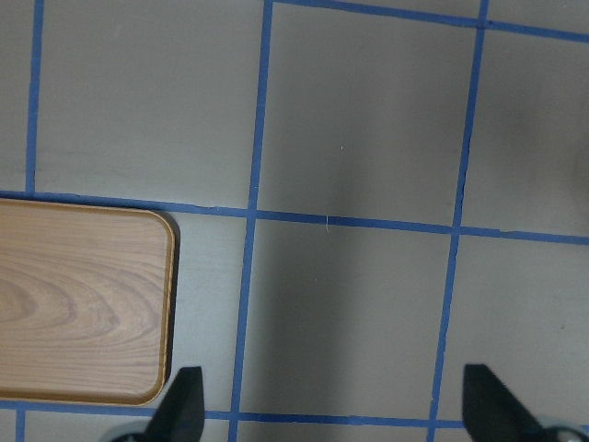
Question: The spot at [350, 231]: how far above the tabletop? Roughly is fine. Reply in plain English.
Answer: Its height is 0.00 m.

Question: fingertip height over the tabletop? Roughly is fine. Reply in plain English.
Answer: I'd estimate 0.33 m.

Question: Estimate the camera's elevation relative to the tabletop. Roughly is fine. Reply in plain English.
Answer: It's 0.49 m up.

